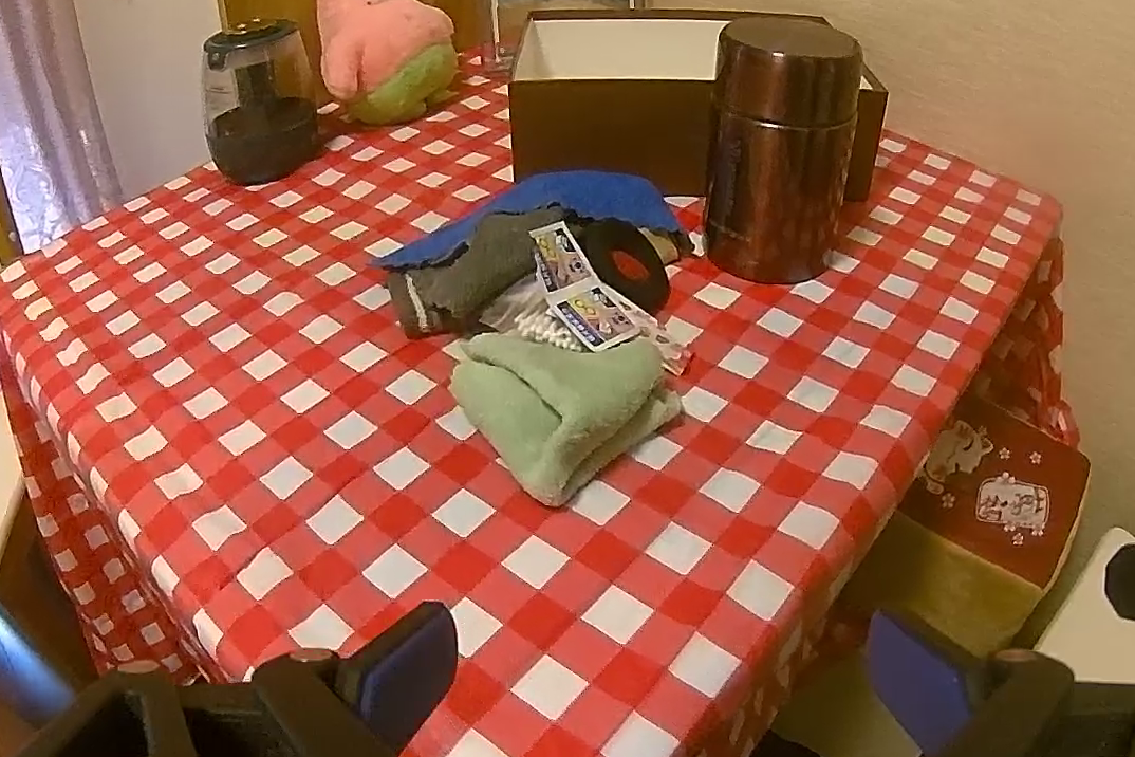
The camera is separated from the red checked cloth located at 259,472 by 45cm.
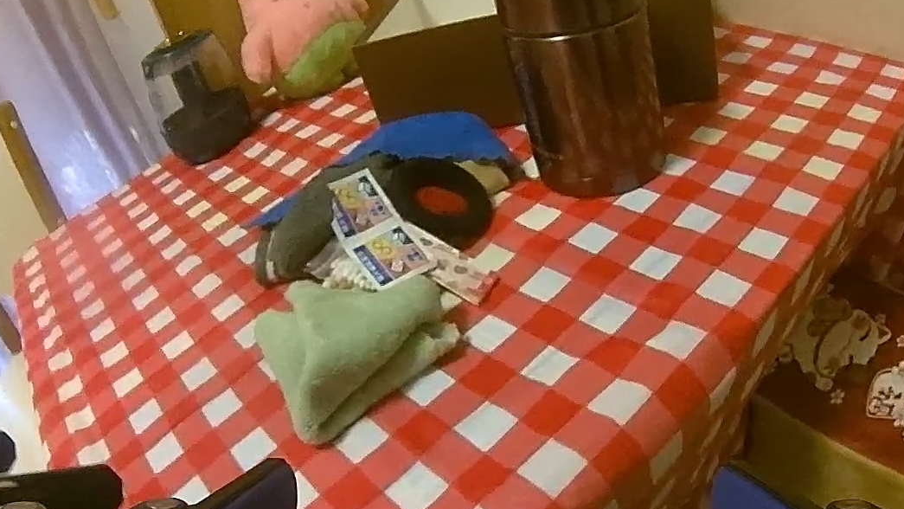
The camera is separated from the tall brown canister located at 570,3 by 40cm.
